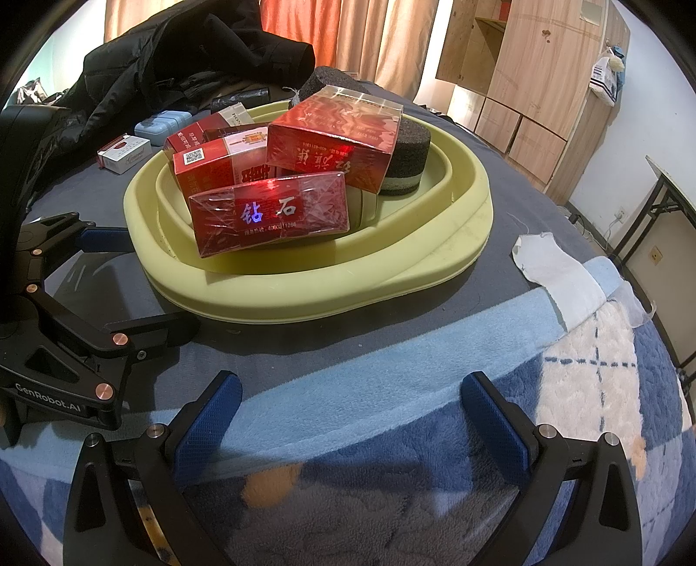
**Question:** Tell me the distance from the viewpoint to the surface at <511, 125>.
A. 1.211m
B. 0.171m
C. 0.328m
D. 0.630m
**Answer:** A

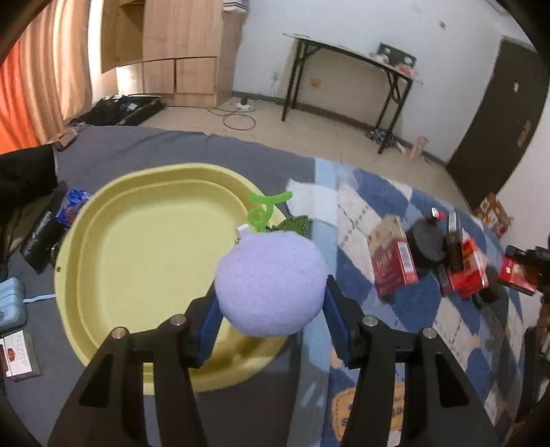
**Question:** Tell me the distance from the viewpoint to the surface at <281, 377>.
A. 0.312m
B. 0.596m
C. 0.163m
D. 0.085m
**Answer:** C

